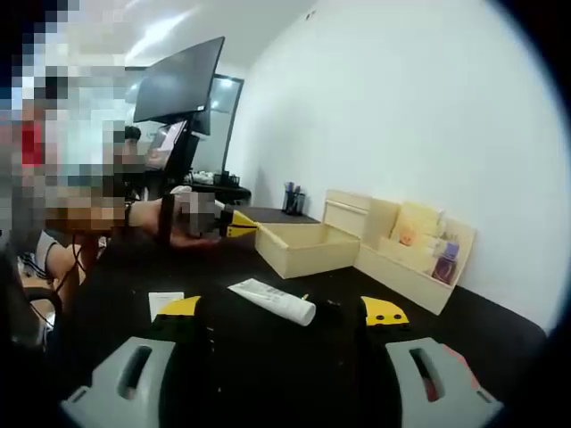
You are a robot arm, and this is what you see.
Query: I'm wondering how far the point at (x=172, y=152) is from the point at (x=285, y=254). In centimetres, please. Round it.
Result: ~65 centimetres.
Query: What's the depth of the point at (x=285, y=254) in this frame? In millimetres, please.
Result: ~277 millimetres.
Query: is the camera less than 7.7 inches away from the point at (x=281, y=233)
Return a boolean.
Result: False
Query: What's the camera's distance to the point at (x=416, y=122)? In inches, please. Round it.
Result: ~16 inches.
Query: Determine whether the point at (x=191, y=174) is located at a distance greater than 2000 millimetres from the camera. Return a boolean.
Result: False
